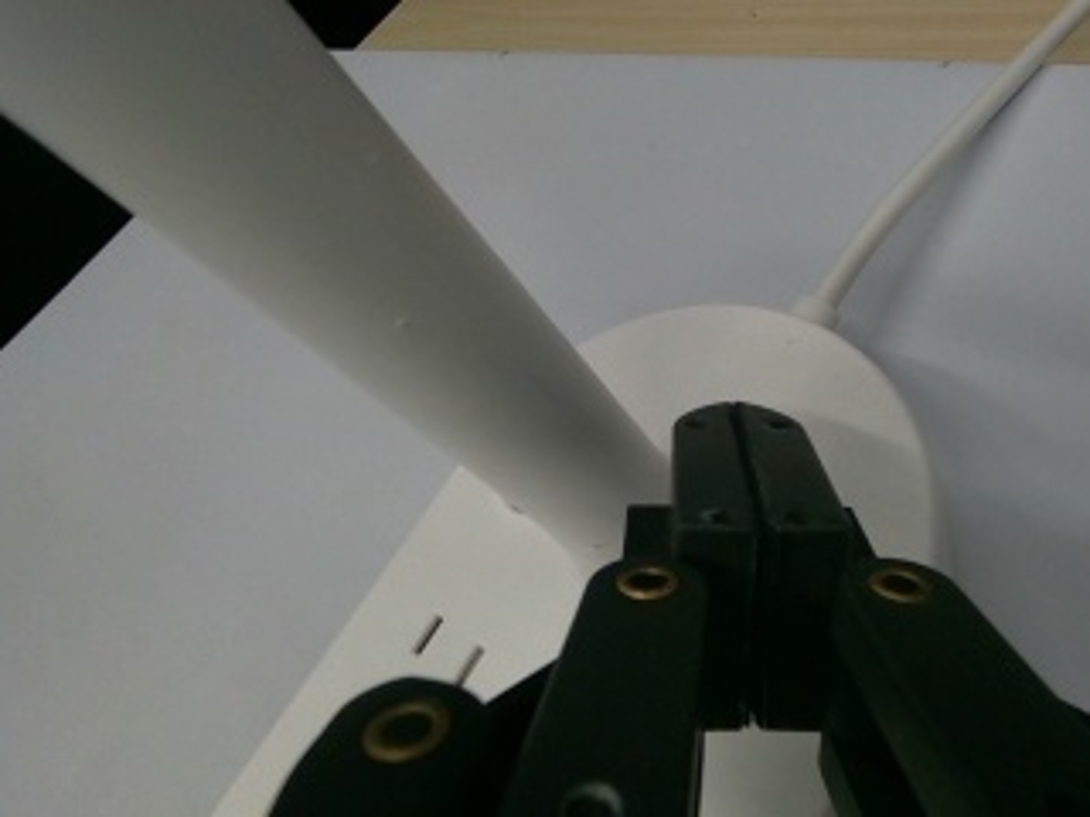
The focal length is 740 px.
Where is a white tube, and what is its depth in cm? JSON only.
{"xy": [189, 97], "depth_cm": 5.7}
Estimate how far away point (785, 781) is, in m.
0.090
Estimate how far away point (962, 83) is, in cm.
20.3
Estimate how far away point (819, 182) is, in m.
0.205
